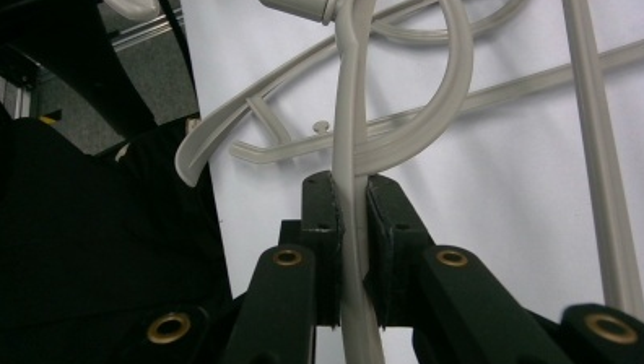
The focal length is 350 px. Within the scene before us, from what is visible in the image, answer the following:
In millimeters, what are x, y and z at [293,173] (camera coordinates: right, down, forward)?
(-18, -6, 230)

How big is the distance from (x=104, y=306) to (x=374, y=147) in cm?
26.1

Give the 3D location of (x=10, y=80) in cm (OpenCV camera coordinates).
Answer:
(-117.4, -38.4, 130.2)

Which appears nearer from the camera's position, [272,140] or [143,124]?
[272,140]

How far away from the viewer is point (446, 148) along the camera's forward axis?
21.8 cm

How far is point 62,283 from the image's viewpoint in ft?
0.84

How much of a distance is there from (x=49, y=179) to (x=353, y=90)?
0.32 metres

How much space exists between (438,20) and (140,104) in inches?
17.38

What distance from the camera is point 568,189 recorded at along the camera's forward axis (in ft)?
0.64

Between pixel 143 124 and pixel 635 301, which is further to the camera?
pixel 143 124

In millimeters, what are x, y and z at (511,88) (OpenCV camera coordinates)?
(116, -57, 217)

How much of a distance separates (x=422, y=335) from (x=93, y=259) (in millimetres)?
284

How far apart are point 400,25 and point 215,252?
0.815ft

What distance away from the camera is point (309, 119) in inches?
9.57

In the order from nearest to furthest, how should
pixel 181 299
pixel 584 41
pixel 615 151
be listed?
pixel 615 151 < pixel 584 41 < pixel 181 299

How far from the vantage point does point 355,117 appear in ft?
0.31

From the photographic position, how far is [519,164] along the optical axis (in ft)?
0.68

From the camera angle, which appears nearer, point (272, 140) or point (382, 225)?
point (382, 225)

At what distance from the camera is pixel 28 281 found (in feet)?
0.82

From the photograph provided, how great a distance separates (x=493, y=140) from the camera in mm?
215

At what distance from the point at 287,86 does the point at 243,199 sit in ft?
0.29

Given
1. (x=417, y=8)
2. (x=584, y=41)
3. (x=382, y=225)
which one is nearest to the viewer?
(x=382, y=225)

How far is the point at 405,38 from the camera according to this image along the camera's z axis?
0.25 m
